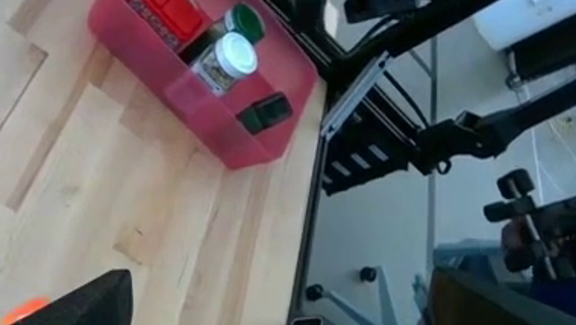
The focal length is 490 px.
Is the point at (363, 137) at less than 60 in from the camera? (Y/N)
Y
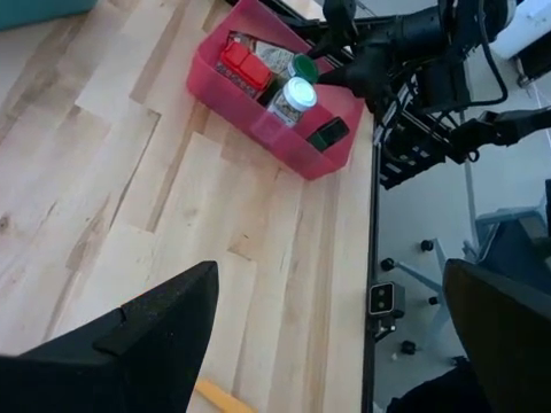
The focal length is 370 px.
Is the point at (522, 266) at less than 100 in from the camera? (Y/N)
Y
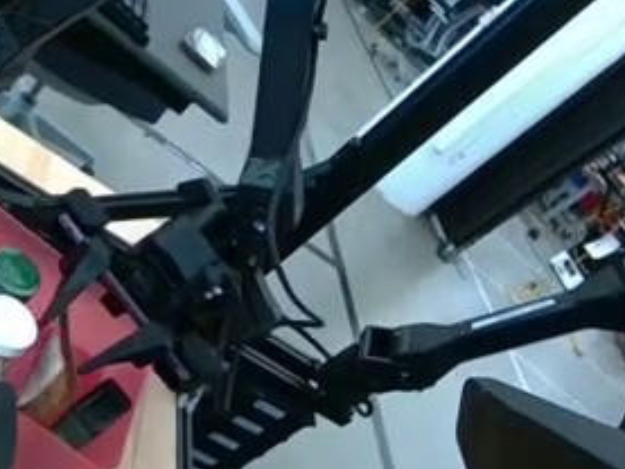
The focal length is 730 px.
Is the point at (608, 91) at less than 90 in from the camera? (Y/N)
N
